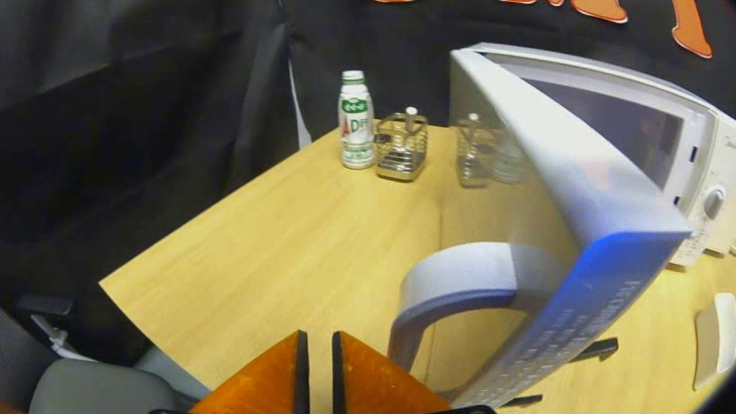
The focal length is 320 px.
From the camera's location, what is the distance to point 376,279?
355 millimetres

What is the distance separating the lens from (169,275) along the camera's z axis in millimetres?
348

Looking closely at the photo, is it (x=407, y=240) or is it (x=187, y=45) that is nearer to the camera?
(x=407, y=240)

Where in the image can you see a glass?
(473, 152)

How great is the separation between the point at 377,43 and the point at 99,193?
88.8cm

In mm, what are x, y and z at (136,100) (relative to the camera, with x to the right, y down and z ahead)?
(-541, -296, 591)

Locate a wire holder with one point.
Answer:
(403, 145)

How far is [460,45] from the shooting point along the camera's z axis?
72.5 centimetres

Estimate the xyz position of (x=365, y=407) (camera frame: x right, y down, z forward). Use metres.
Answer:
(0.002, 0.074, 0.086)

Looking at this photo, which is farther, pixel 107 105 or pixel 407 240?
pixel 107 105

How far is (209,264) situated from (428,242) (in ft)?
0.920

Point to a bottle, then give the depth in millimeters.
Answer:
[355, 119], 571 millimeters

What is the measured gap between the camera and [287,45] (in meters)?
0.918

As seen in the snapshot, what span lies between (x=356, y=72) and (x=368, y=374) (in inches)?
22.10

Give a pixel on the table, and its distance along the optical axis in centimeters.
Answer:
(288,249), 40.3 centimeters

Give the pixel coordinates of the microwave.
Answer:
(673, 150)

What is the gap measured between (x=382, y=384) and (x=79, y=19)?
853 millimetres

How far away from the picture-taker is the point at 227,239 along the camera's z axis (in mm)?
421

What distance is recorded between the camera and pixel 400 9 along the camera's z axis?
73.2cm

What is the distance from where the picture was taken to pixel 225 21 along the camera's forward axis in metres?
0.705

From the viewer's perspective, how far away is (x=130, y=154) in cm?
63.3

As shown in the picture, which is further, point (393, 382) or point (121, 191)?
point (121, 191)
